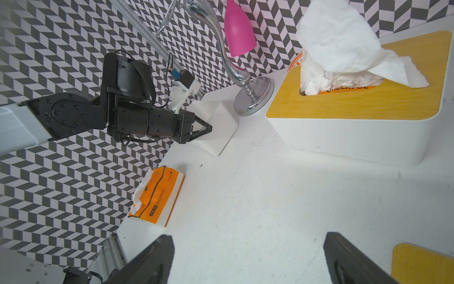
[INFO] the white tissue box seen at x=223, y=134 camera distance: 462 mm
[INFO] object width the orange pack seen at x=155, y=195: 110 mm
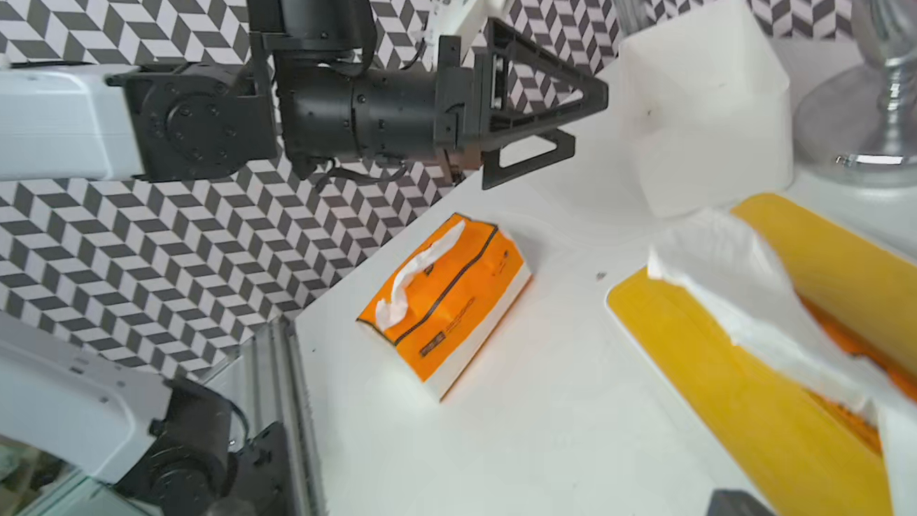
[INFO] the tissue box seen at x=437, y=308 camera distance: 427 mm
[INFO] object width the tissue box seen at x=437, y=308: 103 mm
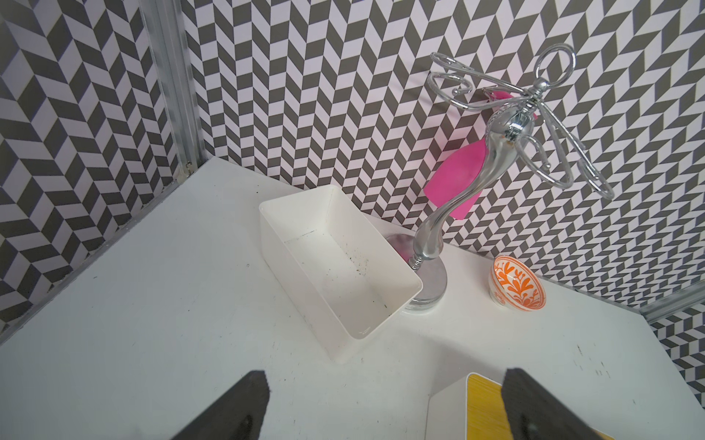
[INFO] the white box seen at x=346, y=278 camera distance: 421 mm
[INFO] object width the white box seen at x=346, y=278: 156 mm
